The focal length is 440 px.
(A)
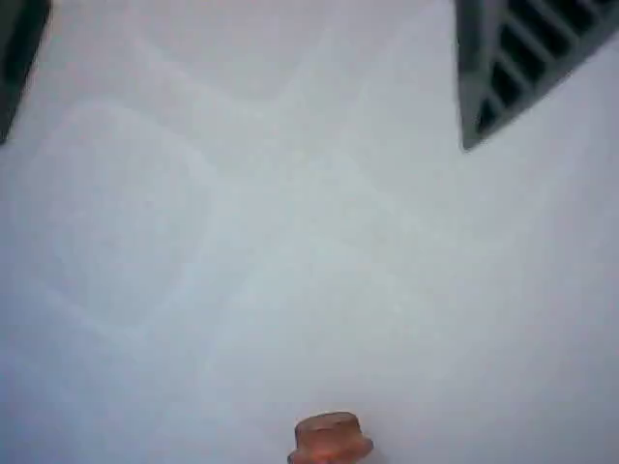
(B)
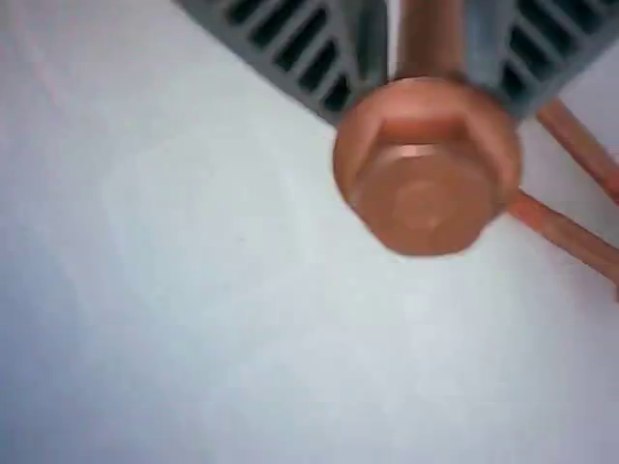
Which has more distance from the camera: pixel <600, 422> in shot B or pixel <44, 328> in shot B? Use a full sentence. From the camera's viewpoint, the farther of pixel <44, 328> in shot B and pixel <600, 422> in shot B is pixel <44, 328> in shot B.
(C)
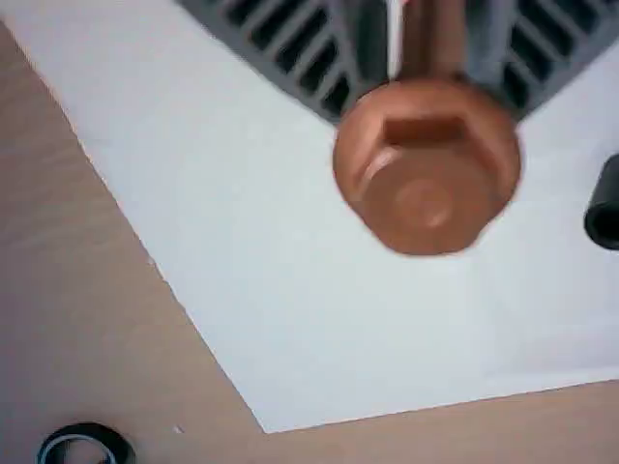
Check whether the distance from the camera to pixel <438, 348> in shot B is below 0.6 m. yep
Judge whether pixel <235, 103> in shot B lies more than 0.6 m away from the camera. nope
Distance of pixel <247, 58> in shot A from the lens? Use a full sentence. Looking through the camera, pixel <247, 58> in shot A is about 0.223 m away.
